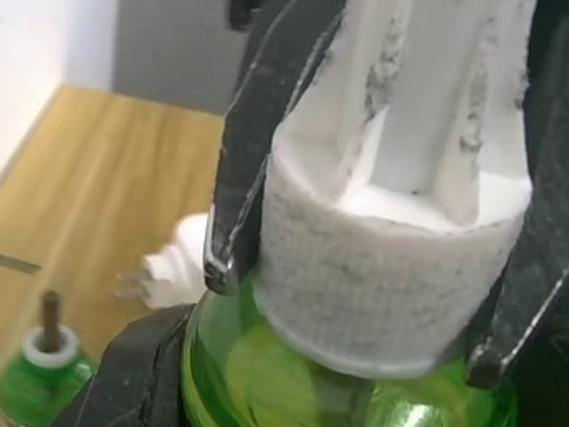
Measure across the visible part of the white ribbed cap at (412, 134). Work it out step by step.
Physical span ≈ 2.1 cm
Endpoints: (294, 109), (525, 158)
Span in the image = √((525 − 294)² + (158 − 109)²) = 236 px
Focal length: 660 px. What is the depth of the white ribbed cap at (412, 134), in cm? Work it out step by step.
Distance from the camera = focal length × physical span ÷ span in the image = 660 × 2.1 ÷ 236 = 5.9 cm
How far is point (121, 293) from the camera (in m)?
0.382
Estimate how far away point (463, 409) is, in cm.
6.8
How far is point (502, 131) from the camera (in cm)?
5.8
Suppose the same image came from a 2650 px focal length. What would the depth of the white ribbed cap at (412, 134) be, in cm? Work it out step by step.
Distance from the camera = focal length × physical span ÷ span in the image = 2650 × 2.1 ÷ 236 = 23.6 cm
